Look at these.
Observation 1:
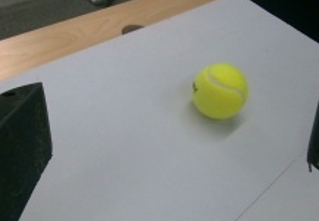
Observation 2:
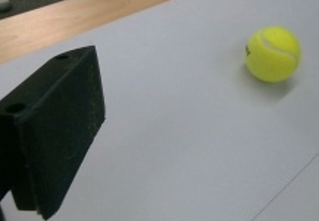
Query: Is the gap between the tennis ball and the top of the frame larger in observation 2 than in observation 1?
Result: no
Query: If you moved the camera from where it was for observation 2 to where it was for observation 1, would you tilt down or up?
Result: up
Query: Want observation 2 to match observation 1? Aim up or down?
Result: up
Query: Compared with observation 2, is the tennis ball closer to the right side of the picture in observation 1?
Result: no
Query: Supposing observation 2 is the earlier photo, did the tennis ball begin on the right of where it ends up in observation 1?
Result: yes
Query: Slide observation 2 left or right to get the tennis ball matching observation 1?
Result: left
